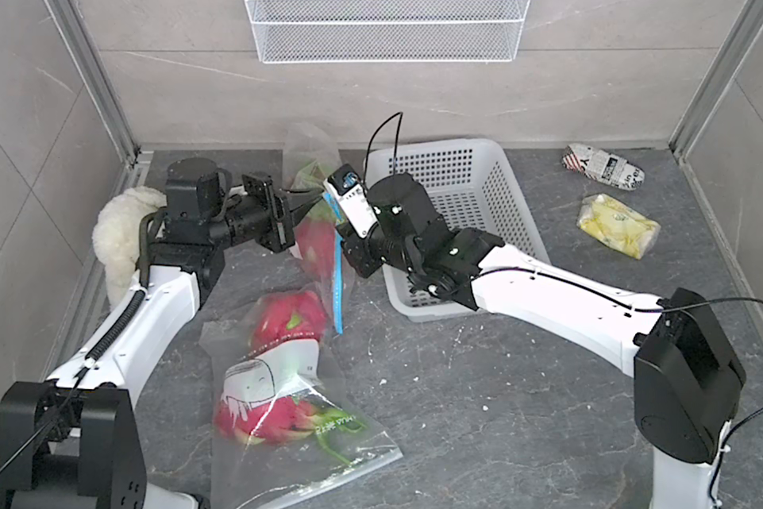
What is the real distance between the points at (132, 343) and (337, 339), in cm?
48.2
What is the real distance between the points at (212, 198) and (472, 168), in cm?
58.9
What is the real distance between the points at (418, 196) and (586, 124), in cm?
72.6
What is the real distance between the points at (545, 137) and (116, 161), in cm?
92.5
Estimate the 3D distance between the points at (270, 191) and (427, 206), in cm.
20.5
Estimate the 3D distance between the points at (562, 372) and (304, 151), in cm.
55.2
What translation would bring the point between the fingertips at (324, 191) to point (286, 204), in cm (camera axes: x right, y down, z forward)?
-4.3, 1.7, -7.2
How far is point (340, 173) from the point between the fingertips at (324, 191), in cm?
9.2
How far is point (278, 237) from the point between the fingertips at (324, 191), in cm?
10.5
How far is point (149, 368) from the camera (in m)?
0.528
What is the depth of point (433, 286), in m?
0.626
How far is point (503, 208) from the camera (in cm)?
105.3
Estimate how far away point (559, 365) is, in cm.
92.4
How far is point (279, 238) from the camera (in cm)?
75.2
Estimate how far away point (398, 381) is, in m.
0.907
